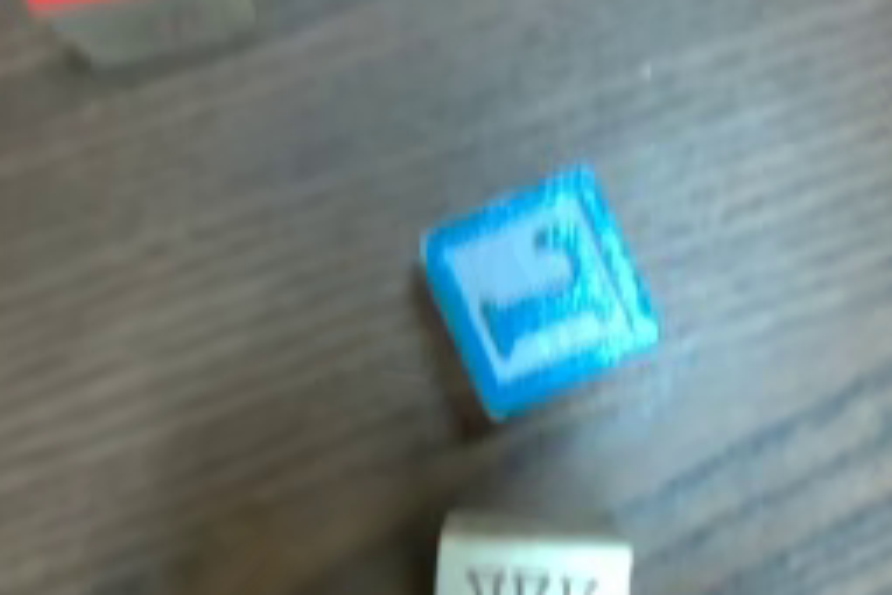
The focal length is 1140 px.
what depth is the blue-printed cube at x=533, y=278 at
173 mm or so.

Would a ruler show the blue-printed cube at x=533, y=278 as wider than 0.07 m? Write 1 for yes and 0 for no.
0

